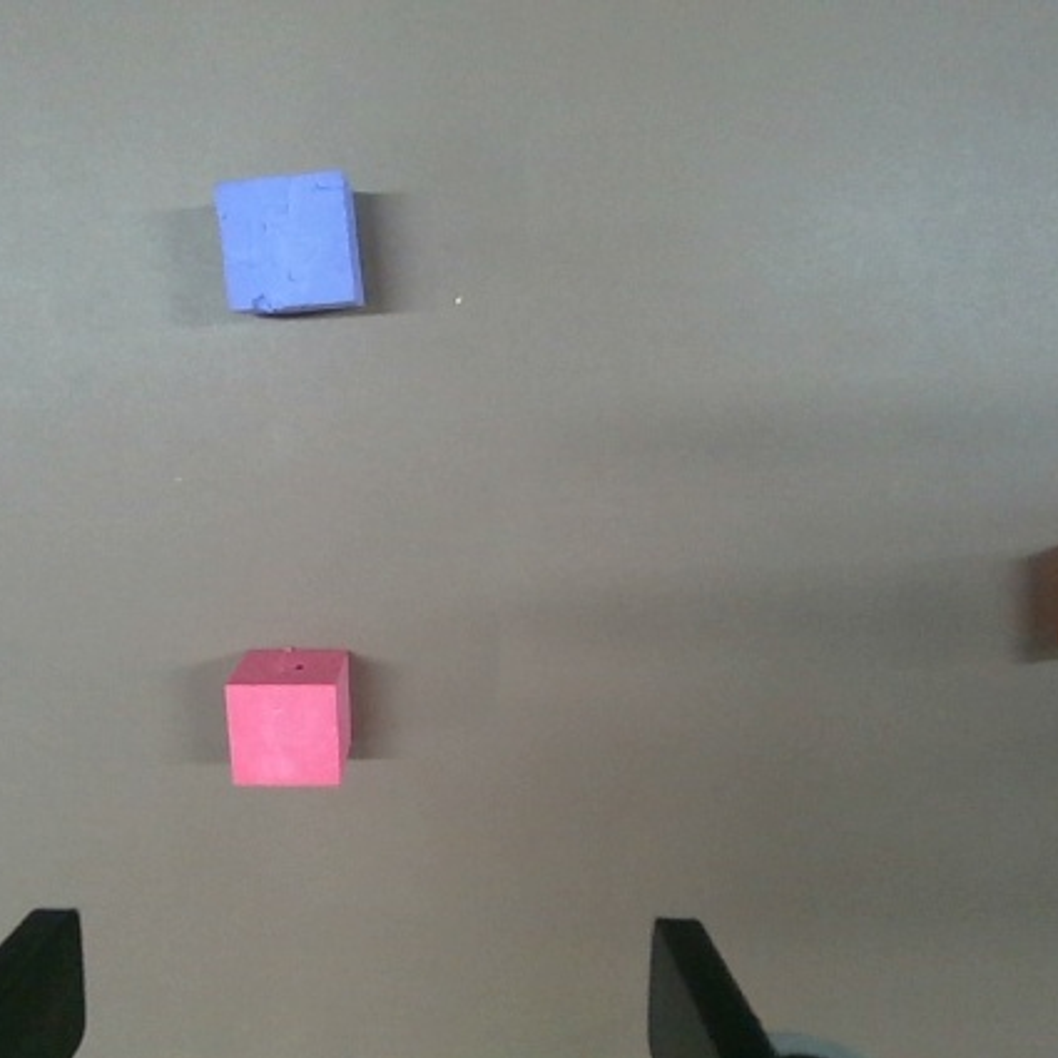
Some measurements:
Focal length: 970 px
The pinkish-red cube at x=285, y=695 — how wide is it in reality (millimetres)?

66

